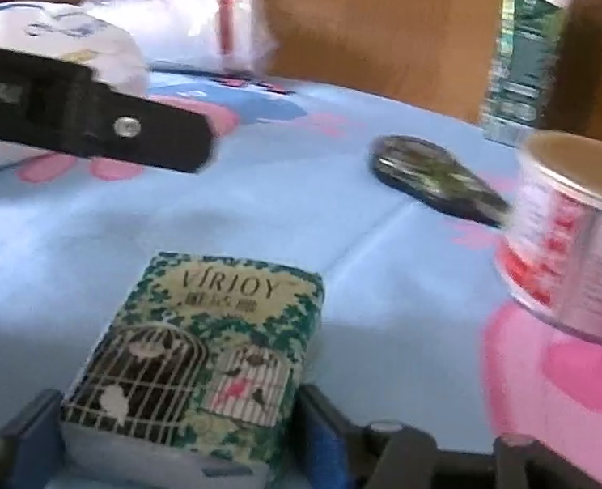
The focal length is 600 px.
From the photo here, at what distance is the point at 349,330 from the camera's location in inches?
7.74

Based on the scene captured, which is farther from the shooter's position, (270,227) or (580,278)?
(270,227)

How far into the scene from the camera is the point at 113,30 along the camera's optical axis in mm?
319

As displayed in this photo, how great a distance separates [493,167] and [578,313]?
0.179 metres

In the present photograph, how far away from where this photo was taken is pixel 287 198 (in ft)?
0.928

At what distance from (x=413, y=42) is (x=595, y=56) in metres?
0.162

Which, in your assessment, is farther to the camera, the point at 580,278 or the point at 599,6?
the point at 599,6

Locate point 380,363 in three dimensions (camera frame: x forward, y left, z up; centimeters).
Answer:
(18.2, -2.5, -3.6)

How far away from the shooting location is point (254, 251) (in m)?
0.237

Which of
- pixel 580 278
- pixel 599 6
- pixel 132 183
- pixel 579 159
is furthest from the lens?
pixel 599 6

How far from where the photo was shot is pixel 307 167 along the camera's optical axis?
321mm

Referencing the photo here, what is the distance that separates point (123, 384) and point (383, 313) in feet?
0.369

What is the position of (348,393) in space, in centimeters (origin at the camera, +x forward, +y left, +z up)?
(17.0, -1.4, -4.2)

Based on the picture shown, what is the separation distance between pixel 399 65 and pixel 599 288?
368mm

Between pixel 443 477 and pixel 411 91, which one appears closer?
pixel 443 477

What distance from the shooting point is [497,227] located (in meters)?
0.280

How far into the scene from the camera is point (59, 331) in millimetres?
180

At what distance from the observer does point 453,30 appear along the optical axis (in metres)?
0.489

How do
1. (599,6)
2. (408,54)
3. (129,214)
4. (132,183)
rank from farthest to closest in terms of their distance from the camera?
(408,54) → (599,6) → (132,183) → (129,214)

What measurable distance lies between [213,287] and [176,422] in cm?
3.5

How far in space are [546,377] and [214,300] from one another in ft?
0.376

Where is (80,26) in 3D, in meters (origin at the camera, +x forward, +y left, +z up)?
(0.310, 0.120, 0.126)

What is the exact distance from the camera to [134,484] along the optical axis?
0.120 m
